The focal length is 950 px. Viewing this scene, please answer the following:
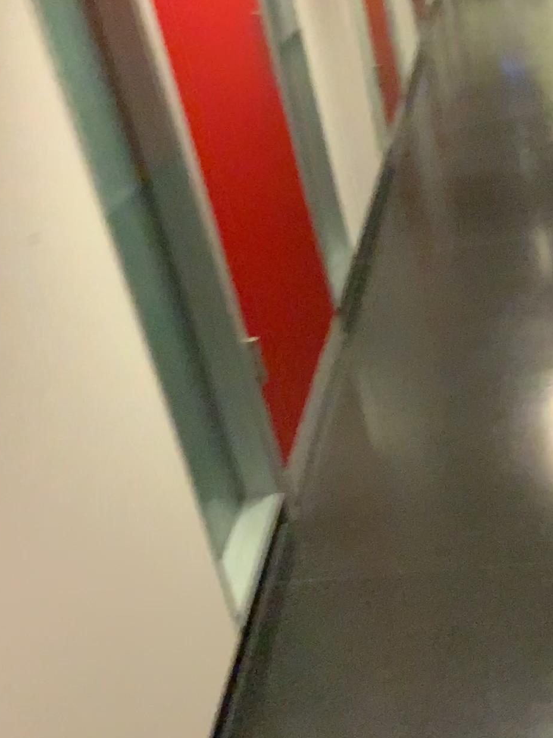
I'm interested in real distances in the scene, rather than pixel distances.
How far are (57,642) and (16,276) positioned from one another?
50 centimetres

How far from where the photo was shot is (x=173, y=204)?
2.06 meters

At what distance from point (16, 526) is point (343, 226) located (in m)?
2.78

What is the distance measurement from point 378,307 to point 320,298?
0.29 m

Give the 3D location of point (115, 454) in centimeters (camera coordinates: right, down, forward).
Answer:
(-26, 14, 157)

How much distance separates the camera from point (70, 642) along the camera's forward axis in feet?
4.49

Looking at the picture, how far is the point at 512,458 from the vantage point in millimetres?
2440

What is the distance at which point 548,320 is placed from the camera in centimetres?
303

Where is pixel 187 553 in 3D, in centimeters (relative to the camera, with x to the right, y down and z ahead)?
(-17, 34, 182)

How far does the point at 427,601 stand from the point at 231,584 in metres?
0.42

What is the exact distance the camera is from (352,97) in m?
4.36

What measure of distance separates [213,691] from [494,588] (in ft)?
2.06

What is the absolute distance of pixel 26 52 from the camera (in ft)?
4.69

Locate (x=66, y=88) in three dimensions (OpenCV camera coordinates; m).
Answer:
(-0.41, -0.54, 1.82)

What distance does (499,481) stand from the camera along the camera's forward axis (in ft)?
7.78

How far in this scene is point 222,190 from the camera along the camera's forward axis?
7.48ft

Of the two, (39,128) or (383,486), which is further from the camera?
(383,486)

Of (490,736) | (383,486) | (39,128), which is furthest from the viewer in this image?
(383,486)

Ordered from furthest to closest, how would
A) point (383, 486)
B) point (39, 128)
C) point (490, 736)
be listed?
1. point (383, 486)
2. point (490, 736)
3. point (39, 128)

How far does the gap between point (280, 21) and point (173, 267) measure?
1.42m

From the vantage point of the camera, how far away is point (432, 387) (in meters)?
2.85
